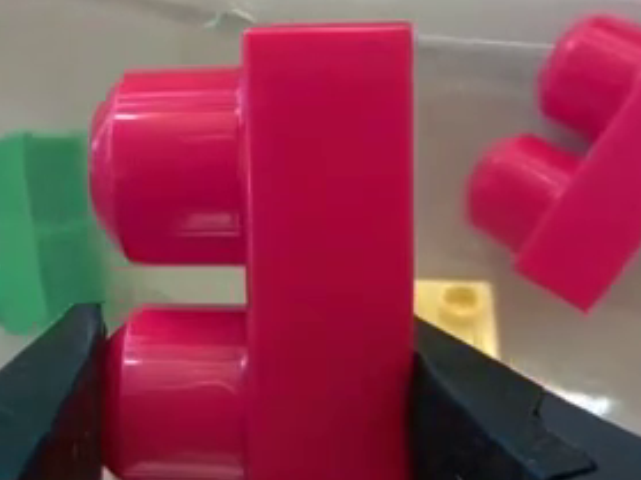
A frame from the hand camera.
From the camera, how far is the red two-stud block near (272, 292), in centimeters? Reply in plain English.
Roughly 8.6 centimeters.
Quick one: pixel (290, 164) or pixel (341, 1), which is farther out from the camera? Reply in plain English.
I'd go with pixel (341, 1).
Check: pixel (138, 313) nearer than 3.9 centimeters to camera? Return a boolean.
false
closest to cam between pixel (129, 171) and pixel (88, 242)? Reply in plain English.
Pixel (129, 171), by the look of it.
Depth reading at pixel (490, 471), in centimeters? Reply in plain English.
Maybe 7.2 centimeters.
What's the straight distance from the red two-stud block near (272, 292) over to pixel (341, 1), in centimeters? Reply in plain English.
Looks like 15.7 centimeters.
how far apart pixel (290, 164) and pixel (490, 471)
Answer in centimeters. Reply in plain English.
The distance is about 3.7 centimeters.
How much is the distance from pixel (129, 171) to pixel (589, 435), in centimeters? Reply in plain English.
Roughly 5.6 centimeters.
